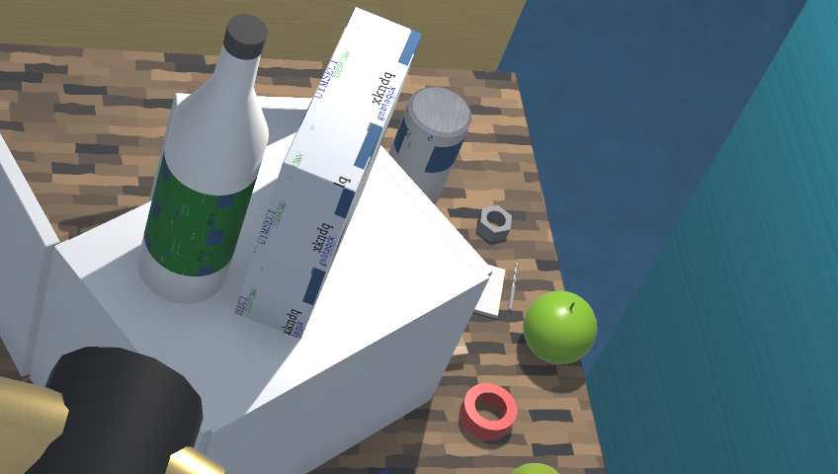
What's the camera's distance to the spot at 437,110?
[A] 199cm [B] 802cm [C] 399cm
A
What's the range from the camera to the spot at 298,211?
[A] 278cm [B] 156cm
B
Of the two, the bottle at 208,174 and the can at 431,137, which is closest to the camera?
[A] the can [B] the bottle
B
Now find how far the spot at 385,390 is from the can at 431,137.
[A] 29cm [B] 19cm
A
